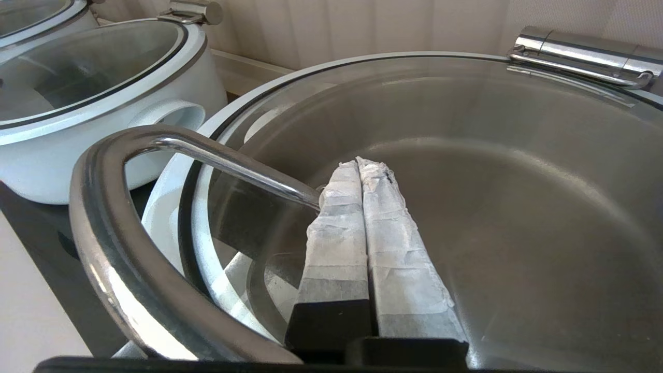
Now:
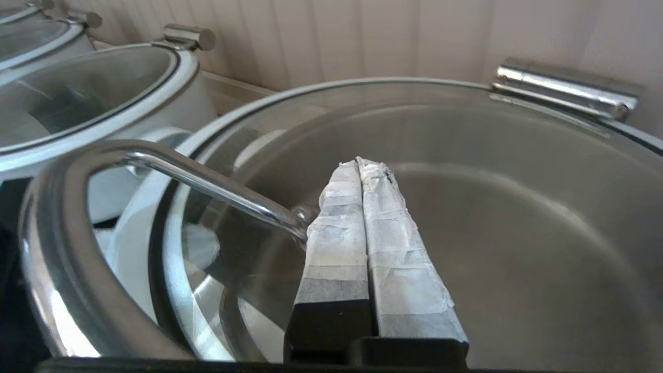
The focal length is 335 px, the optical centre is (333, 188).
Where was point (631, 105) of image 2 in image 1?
[657, 72]
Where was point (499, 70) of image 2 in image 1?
[517, 40]
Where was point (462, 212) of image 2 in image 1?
[477, 184]
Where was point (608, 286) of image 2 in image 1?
[628, 256]
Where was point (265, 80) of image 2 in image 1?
[273, 55]
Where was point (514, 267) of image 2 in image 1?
[530, 238]
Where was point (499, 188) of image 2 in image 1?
[515, 160]
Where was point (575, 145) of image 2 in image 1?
[597, 114]
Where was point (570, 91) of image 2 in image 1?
[592, 60]
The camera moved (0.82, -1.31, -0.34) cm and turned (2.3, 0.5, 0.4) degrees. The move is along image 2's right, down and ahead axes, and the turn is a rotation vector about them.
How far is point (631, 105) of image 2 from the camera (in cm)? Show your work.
Match in image 1: (657, 72)
Lens distortion: small
Without the rotation = (657, 72) rotated by (-2.3, -0.5, -0.4) degrees = (646, 86)
Parallax in y = 86 - 105 = -19 px
Pixels from centre = 86 - 188 = -102 px
Depth = (focal length * move down - pixels from centre * move ahead) / parallax = (335 * (-1.31) - (-102) * (-0.34)) / (-19) = (-438.85 - 34.68) / (-19) = -473.53 / (-19) = 24.9 cm
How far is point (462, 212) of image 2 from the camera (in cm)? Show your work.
Match in image 1: (477, 184)
Lens distortion: small
Without the rotation = (477, 184) rotated by (-2.3, -0.5, -0.4) degrees = (474, 196)
Parallax in y = 196 - 212 = -16 px
Pixels from centre = 196 - 188 = 8 px
Depth = (focal length * move down - pixels from centre * move ahead) / parallax = (335 * (-1.31) - 8 * (-0.34)) / (-16) = (-438.85 - (-2.72)) / (-16) = -436.13 / (-16) = 27.3 cm
